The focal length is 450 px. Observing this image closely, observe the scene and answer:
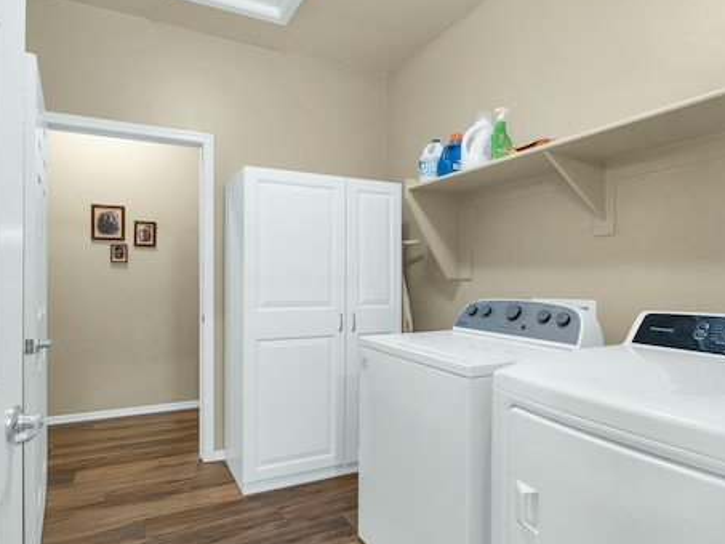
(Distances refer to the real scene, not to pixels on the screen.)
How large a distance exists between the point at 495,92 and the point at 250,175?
1.38m

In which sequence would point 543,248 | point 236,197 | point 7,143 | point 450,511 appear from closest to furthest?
point 7,143
point 450,511
point 543,248
point 236,197

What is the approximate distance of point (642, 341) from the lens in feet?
4.66

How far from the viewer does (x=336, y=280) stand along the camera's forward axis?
8.37 feet

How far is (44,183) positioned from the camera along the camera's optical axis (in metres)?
2.01

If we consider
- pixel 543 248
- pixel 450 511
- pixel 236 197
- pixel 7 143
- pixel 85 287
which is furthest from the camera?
pixel 85 287

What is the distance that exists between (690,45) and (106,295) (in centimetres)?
396

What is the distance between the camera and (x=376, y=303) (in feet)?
8.79

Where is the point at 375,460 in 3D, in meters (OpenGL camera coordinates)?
(0.05, -0.74, -1.77)

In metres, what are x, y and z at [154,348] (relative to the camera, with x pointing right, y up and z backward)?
(-1.78, -0.65, -3.77)

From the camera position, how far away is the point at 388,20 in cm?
264

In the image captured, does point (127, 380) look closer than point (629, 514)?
No

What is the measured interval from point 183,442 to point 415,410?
2.24 m

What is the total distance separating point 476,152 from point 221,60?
5.85 feet

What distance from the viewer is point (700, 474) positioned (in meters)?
0.72

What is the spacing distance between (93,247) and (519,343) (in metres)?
3.40

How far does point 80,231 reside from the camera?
11.6 ft

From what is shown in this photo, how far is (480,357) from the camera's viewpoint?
139 centimetres

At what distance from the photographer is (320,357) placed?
8.23ft

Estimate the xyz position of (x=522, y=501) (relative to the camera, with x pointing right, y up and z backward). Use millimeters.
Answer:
(361, -520, -1021)

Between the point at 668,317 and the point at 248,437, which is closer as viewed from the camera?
the point at 668,317

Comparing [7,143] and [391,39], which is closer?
[7,143]

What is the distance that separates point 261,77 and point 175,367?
2.50 meters
